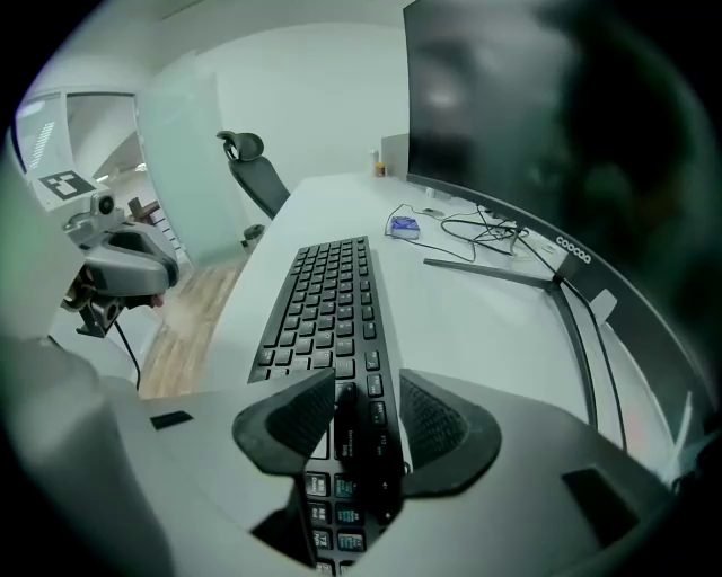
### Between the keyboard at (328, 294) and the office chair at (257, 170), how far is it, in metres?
0.863 m

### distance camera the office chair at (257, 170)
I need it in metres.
0.640 m

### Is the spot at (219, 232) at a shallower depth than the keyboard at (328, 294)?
No

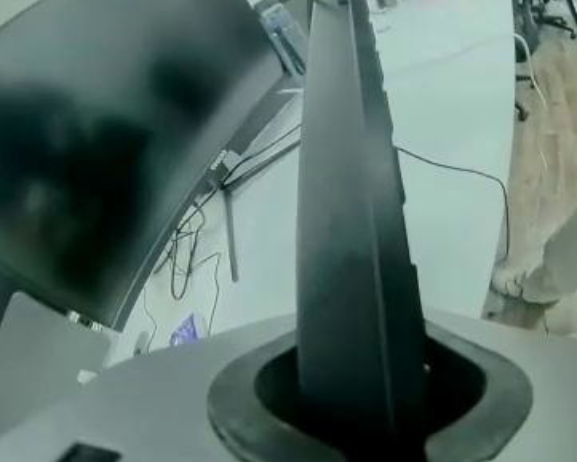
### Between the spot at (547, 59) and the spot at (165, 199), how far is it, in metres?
2.518 m

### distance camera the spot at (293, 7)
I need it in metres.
0.542 m

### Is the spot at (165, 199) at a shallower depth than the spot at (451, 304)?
No

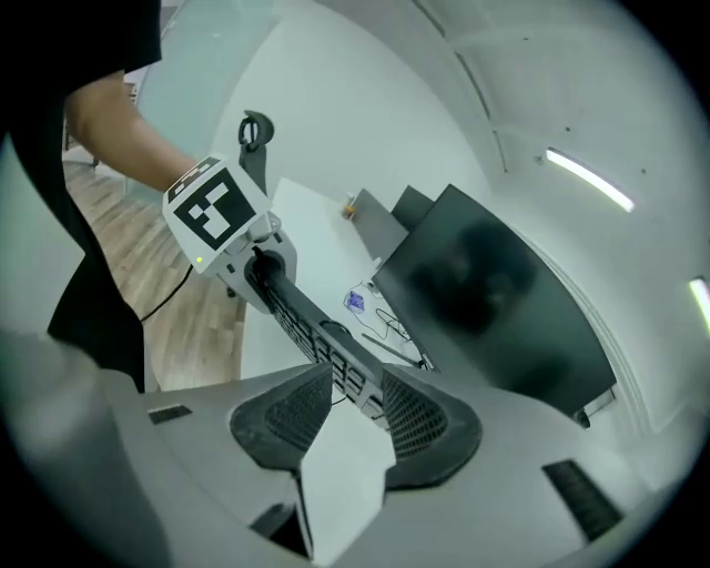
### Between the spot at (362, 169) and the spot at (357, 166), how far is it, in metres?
0.065 m

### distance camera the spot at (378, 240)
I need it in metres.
0.948 m

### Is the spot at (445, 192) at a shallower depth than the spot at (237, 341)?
Yes

